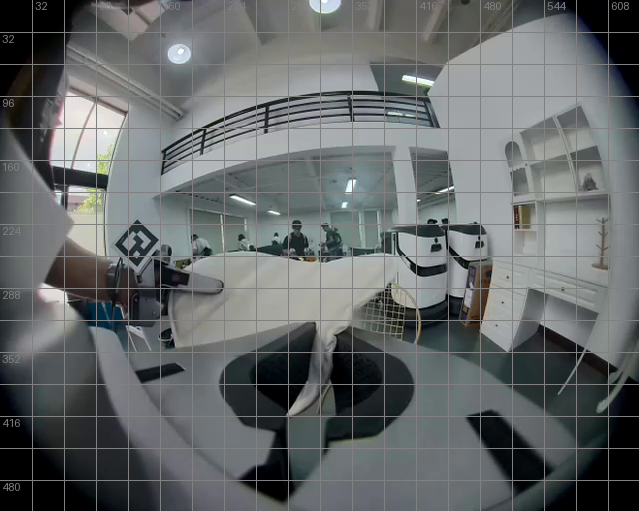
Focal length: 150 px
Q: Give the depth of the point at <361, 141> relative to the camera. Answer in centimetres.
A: 193 cm
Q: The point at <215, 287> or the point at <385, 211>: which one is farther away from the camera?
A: The point at <385, 211>
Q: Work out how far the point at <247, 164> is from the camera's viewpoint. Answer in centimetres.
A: 223 cm
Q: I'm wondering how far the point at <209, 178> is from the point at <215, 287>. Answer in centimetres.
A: 341 cm
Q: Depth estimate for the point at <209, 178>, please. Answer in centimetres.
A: 245 cm
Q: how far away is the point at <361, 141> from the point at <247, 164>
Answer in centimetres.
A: 191 cm
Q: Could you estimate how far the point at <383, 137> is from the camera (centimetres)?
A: 188 cm
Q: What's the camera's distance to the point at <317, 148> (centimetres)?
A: 201 cm
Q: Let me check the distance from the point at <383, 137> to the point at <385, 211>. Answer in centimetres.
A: 471 cm
